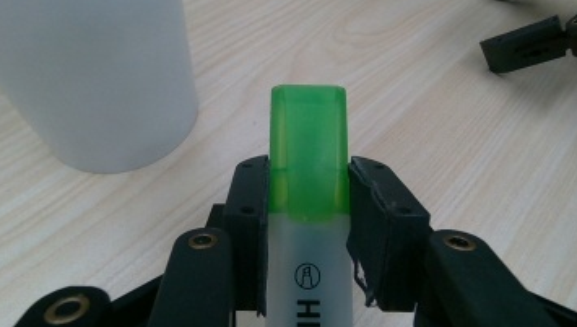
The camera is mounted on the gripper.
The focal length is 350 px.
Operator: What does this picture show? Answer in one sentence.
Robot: A black robotic gripper holds a highlighter with a green cap above a light wood-grain surface, with a whitish cup-like container nearby.
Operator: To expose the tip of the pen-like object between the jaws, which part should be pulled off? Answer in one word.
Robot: Cap
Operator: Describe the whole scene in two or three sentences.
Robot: Two black gripper jaws are closed around a marker with a translucent green cap and a pale body. A frosted white, cup-like container stands at the upper left on a pale wood-grain surface. Part of another black object is visible at the upper right.
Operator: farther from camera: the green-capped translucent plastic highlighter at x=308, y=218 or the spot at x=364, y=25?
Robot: the spot at x=364, y=25
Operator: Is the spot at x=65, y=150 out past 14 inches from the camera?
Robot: no
